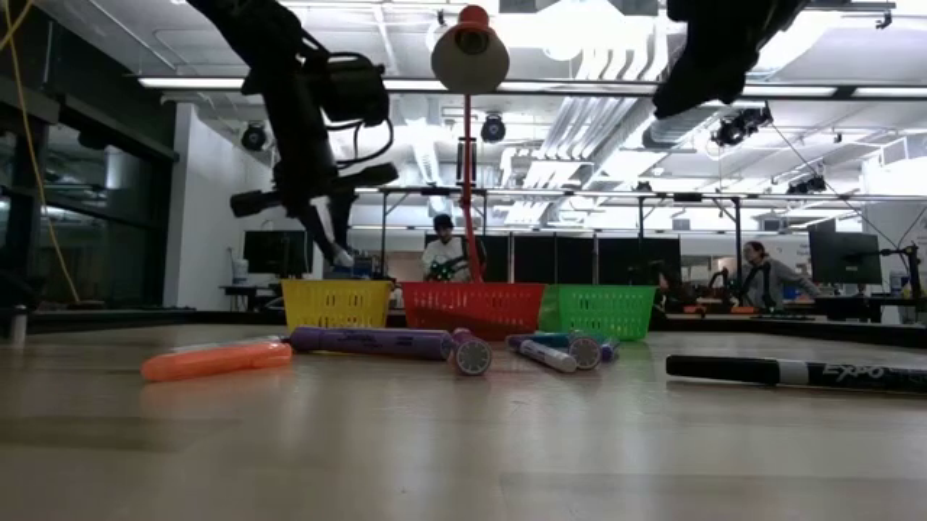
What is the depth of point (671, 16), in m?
0.512
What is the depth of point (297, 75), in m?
0.505
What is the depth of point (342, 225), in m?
0.527
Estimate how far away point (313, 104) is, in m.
0.510
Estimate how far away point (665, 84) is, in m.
0.468
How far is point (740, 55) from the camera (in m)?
0.480
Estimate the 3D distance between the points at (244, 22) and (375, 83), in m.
0.142
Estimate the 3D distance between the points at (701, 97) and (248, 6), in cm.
47.6
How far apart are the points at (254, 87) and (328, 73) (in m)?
0.079
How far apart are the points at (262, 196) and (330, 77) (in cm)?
15.2
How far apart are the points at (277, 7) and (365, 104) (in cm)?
12.7
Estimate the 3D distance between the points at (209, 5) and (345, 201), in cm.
23.9
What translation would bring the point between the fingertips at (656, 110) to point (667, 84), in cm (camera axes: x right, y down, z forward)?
0.0, -1.8, -2.5
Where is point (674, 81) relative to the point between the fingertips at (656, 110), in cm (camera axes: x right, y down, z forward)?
0.5, -1.9, -2.9
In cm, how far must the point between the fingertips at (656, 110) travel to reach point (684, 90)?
3.7
